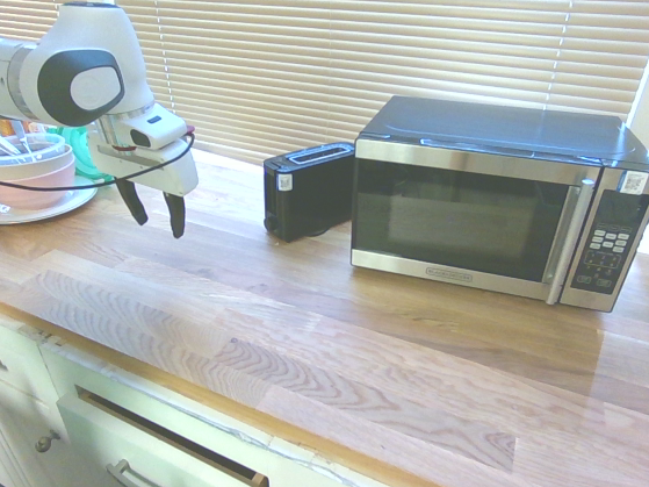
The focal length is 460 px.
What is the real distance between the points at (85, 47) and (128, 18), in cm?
8.1
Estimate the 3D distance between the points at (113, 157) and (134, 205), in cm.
9.2
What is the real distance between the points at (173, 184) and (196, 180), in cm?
3.3
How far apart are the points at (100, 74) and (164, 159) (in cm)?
13.3
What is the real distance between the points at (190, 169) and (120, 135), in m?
0.10
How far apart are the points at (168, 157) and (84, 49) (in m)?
0.16
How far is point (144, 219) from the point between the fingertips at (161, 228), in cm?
4.1
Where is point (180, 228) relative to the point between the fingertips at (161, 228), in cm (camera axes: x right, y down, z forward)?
4.2, 0.1, -3.1
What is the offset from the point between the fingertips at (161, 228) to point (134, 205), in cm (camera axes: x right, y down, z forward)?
-4.1, -3.8, -1.4
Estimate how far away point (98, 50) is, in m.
0.54
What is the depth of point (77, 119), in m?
0.54
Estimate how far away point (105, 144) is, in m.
0.70
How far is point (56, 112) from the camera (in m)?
0.52
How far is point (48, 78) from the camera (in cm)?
50.1
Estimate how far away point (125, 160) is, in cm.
69.2
